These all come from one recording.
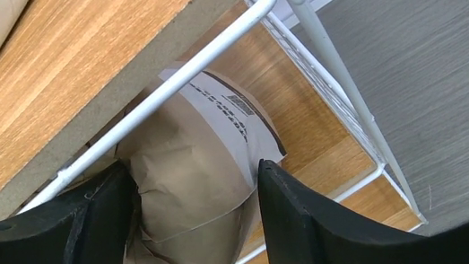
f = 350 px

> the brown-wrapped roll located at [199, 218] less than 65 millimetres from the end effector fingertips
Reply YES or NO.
YES
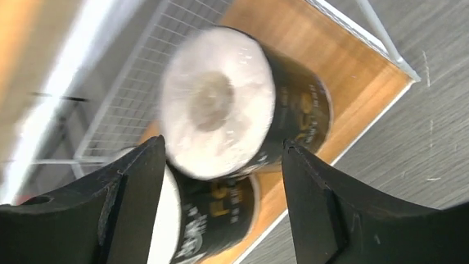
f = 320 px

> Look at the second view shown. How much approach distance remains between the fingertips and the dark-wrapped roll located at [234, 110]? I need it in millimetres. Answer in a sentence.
The forward distance from the fingertips along the gripper's pointing direction to the dark-wrapped roll located at [234, 110] is 45 millimetres.
